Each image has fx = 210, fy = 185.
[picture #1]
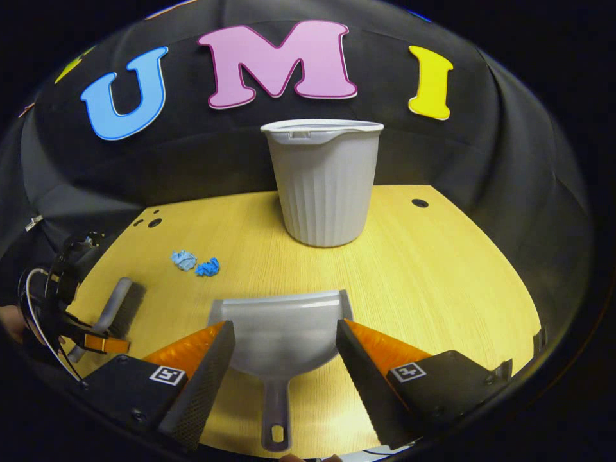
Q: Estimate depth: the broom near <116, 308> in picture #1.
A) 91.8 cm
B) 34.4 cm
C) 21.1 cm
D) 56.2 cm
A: C
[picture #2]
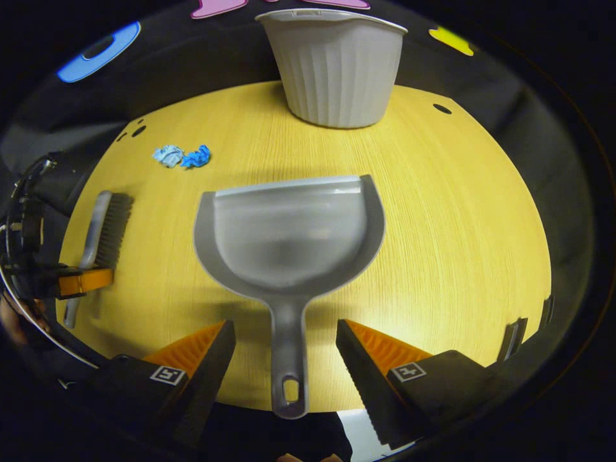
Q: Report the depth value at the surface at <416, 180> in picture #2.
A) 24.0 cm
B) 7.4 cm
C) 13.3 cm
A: A
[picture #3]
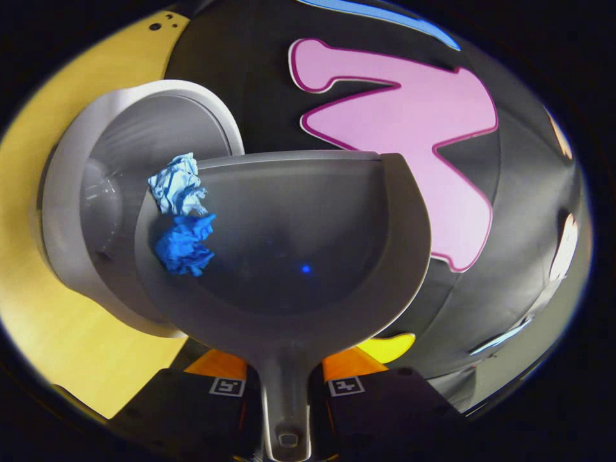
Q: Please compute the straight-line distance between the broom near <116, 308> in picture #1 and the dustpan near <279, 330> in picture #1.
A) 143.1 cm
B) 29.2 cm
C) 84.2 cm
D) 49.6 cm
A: B
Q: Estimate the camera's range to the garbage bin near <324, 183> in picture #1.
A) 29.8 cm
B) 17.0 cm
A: A
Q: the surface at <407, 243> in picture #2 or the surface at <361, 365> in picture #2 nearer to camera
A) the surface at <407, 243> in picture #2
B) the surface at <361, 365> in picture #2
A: B
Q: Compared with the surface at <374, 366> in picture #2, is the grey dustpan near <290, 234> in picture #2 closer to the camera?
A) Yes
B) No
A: B
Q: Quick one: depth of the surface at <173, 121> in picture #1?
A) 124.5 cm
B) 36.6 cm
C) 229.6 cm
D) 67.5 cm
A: B
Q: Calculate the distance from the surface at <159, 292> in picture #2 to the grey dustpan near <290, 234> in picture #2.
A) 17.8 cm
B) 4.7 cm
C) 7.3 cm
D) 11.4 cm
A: A
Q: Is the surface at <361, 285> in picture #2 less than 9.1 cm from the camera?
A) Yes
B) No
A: B
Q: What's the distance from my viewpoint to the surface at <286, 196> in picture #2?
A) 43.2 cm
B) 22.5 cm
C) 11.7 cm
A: B
